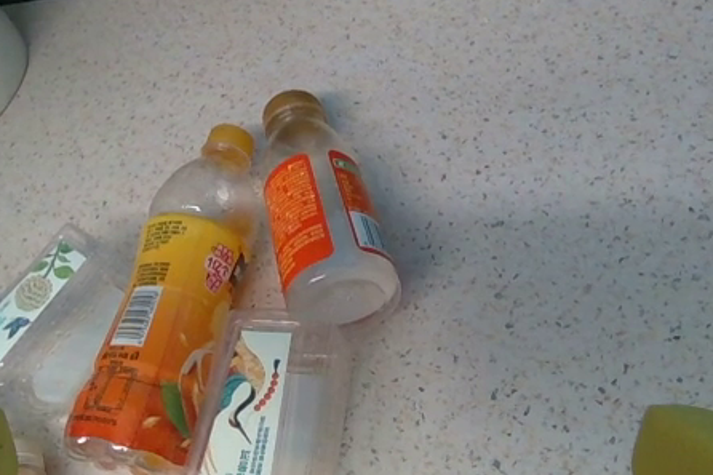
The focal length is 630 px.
<question>Moving sideways at a steady speed, the yellow-labelled orange bottle at [138, 407] would exit the picture slowest by heading which way, left or right?</question>
<answer>right</answer>
<question>If the gripper's lateral error is its position minus the yellow-labelled orange bottle at [138, 407]'s, with rightward positive in the camera view, is that error positive or negative?</question>
<answer>positive</answer>
